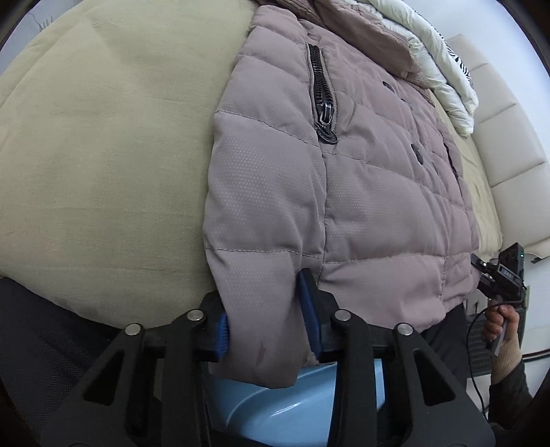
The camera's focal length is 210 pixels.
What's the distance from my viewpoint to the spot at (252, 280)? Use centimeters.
10 cm
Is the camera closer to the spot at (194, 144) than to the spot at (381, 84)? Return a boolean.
true
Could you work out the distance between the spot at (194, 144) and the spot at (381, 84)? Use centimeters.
29 cm
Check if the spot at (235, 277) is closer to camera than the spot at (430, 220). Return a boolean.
true
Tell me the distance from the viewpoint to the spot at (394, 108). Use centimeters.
22 cm
